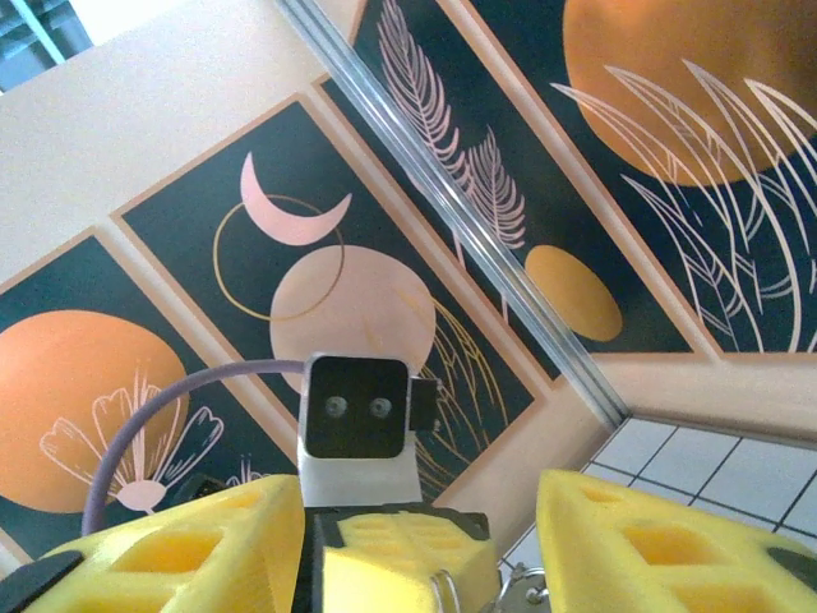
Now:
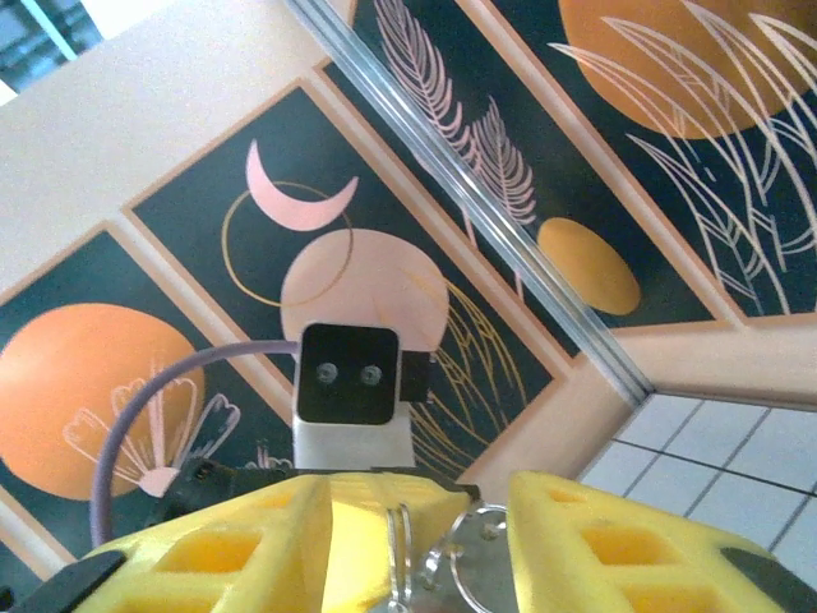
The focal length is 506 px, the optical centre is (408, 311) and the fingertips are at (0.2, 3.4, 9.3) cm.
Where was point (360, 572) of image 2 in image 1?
out of view
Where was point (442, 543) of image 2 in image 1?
[491, 609]
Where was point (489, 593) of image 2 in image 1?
out of view
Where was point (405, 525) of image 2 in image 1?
[453, 599]
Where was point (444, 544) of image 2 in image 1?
[494, 610]
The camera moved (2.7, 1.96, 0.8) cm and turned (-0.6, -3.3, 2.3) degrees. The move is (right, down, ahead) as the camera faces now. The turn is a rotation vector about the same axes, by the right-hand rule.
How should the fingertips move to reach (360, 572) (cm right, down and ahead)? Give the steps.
In image 1: out of view, so can't triangulate
Estimated depth ≈ 11.7 cm
Right of the camera = (x - centre x) * depth / focal length = (360 - 408) * 11.7 / 506 = -1.1 cm
Down from the camera = (y - centre y) * depth / focal length = (572 - 311) * 11.7 / 506 = 6.0 cm
From the fingertips = (right, down, depth) - fingertips = (-1.1, 6.0, 11.7) - (0.2, 3.4, 9.3) = (-1.3, 2.6, 2.4) cm
Would closing now pinch that exact spot? no
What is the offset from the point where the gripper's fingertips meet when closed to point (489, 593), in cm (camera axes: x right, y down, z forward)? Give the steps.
In image 1: out of view, so can't triangulate
Estimated depth ≈ 11.7 cm
Right of the camera = (x - centre x) * depth / focal length = (489 - 408) * 11.7 / 506 = 1.9 cm
Down from the camera = (y - centre y) * depth / focal length = (593 - 311) * 11.7 / 506 = 6.5 cm
From the fingertips = (right, down, depth) - fingertips = (1.9, 6.5, 11.7) - (0.2, 3.4, 9.3) = (1.7, 3.1, 2.4) cm
Would closing now pinch that exact spot? no
